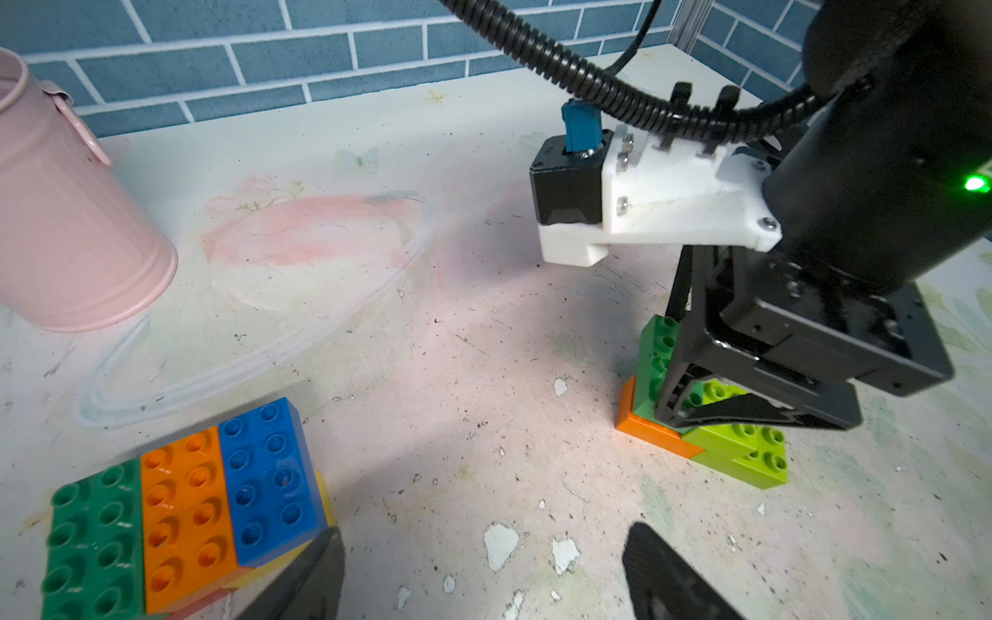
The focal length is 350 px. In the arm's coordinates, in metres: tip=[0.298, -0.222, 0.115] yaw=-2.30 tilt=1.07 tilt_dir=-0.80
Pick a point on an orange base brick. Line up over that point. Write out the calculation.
Orange base brick: at (647, 423)
Where the gripper would land: (461, 555)
Gap right in the image ≈ 0.109 m
Gap up in the image ≈ 0.063 m
Image right, in the arm's axes = (cos(yaw), sin(yaw)) = (cos(-2.30), sin(-2.30)) = (-0.666, -0.746)
Image up, in the arm's axes = (-sin(yaw), cos(yaw)) = (0.746, -0.666)
Move = gap right * image right + gap up * image up = 0.109 * (-0.666, -0.746) + 0.063 * (0.746, -0.666) = (-0.026, -0.123) m
Target = tip + move = (0.298, -0.222) + (-0.026, -0.123) = (0.272, -0.345) m
Distance to move = sqrt((-0.026)^2 + (-0.123)^2) = 0.126 m
Lined up before moving (within 0.02 m)? 0.126 >= 0.02, so no
